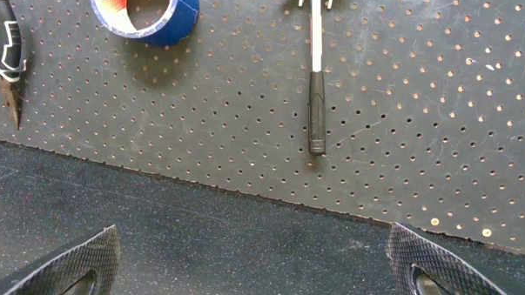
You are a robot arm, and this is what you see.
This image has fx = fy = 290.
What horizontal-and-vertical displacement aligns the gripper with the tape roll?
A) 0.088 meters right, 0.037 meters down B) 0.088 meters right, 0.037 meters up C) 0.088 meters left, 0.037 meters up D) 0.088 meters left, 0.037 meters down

C)

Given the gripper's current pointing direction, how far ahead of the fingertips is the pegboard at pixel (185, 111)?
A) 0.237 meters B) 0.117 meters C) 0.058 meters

A)

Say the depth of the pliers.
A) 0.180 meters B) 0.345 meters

B)

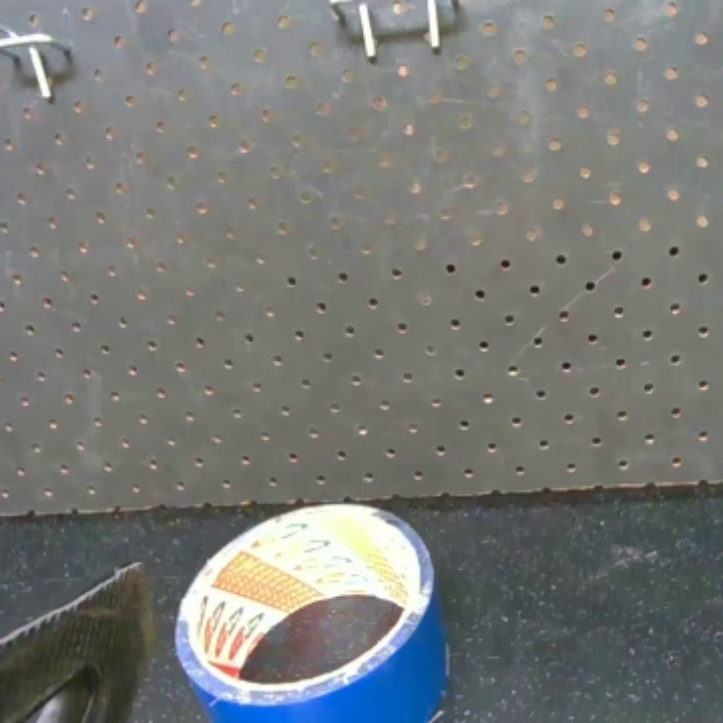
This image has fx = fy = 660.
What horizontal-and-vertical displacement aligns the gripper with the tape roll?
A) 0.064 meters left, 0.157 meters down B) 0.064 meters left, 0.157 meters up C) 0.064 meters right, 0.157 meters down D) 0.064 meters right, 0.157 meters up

A)

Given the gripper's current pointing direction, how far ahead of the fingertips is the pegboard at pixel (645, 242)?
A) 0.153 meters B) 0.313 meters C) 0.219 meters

C)

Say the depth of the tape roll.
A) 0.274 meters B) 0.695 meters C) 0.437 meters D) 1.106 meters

A)

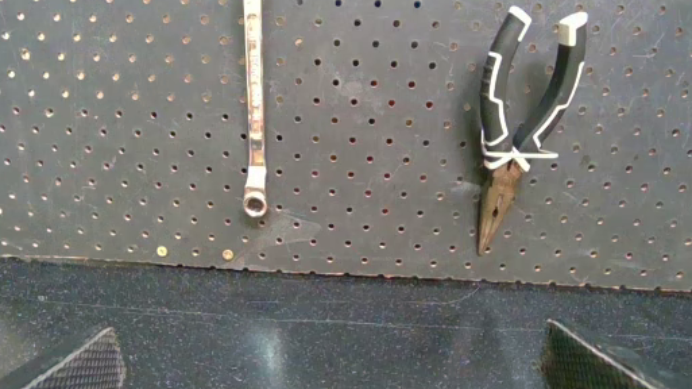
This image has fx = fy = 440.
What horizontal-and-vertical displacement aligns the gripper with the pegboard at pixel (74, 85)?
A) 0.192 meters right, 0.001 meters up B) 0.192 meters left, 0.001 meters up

B)

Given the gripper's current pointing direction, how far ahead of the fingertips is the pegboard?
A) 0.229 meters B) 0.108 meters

A)

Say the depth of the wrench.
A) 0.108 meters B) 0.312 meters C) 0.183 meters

B)

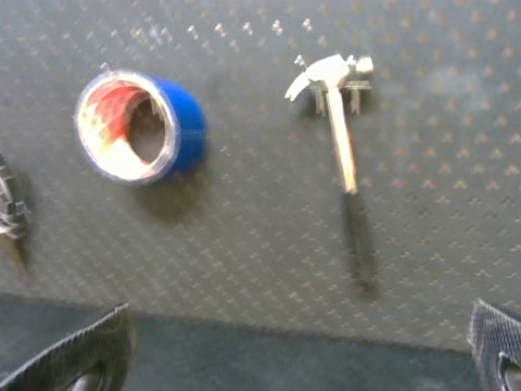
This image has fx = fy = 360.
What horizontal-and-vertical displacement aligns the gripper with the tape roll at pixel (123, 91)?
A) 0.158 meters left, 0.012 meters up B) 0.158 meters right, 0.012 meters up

A)

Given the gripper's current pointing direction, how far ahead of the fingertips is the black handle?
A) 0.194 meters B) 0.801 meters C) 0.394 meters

A)

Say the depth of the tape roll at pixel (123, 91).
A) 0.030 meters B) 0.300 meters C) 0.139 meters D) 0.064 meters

B)

